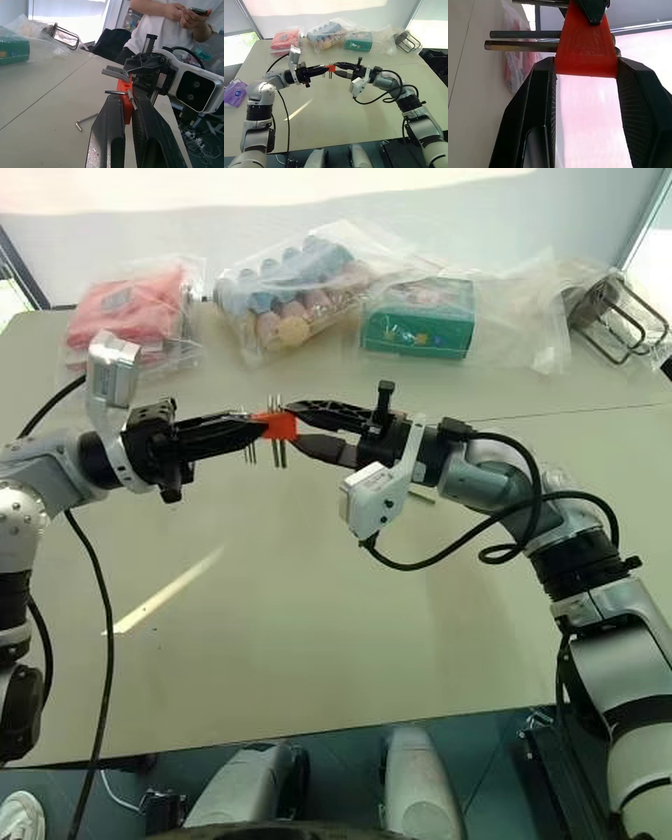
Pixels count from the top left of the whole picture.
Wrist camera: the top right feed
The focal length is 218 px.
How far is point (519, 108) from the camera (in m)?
0.067
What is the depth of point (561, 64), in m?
0.095
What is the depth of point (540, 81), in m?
0.075
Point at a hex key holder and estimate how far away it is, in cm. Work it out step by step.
Pixel: (586, 46)
Endpoints: (560, 36), (612, 40)
Span in the image = sqrt((612 - 560)^2 + (40 - 36)^2) = 52 px
True span: about 2.4 cm
Distance = focal length * true span / span in the image = 218 * 2.4 / 52 = 10.1 cm
